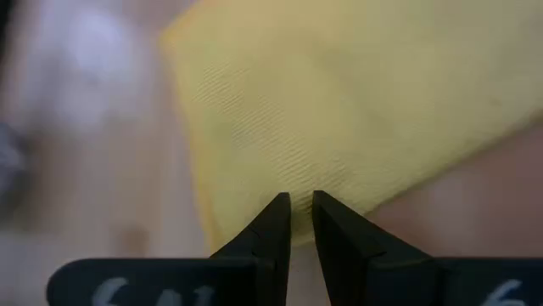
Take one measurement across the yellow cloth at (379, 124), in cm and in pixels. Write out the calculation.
True size ≈ 14.5 cm
Edge pixels: (187, 124), (525, 124)
Apparent size = 525 − 187 = 338 px
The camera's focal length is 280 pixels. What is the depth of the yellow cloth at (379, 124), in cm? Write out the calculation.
Distance = focal length × true size ÷ apparent size = 280 × 14.5 ÷ 338 = 12.0 cm
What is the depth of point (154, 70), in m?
0.171
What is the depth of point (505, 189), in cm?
9.1
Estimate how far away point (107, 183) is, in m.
0.166
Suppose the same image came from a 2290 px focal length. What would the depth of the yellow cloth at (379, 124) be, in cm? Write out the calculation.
Distance = focal length × true size ÷ apparent size = 2290 × 14.5 ÷ 338 = 98.2 cm
